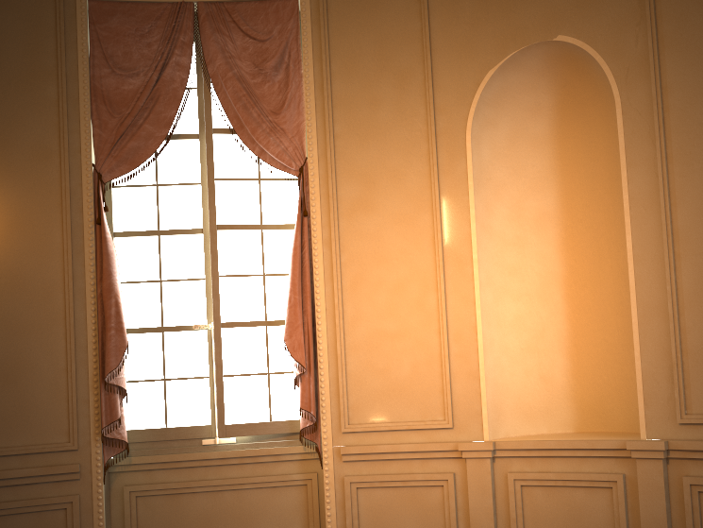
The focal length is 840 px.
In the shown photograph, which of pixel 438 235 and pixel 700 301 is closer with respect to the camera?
pixel 700 301

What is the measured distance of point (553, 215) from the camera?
201 inches

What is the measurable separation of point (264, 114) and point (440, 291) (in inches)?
63.2

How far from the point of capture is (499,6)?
16.3 ft

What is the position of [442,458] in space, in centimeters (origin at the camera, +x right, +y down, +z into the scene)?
(53, 115, 486)

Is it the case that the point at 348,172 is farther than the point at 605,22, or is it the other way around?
the point at 348,172

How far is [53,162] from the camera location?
529 centimetres

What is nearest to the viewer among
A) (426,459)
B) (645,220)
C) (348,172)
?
(645,220)

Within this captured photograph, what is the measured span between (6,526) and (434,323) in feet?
8.93

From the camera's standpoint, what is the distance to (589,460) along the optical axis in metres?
4.39

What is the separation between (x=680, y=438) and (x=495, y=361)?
1.21 metres

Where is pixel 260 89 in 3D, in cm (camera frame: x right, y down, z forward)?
(-56, -110, 546)

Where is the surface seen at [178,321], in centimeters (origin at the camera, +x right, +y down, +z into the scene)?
(-110, 37, 548)

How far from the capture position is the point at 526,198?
514cm

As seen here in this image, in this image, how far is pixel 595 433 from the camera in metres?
4.81

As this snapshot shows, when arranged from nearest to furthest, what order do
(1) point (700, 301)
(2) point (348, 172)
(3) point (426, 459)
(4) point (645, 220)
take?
(1) point (700, 301) → (4) point (645, 220) → (3) point (426, 459) → (2) point (348, 172)

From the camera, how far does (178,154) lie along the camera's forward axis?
18.4 ft

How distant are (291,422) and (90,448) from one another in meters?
1.19

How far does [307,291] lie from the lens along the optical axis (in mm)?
5185

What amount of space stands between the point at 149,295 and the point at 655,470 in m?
3.27

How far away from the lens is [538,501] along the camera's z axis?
4548 millimetres

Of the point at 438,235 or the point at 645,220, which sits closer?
the point at 645,220

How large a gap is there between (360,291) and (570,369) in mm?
1366
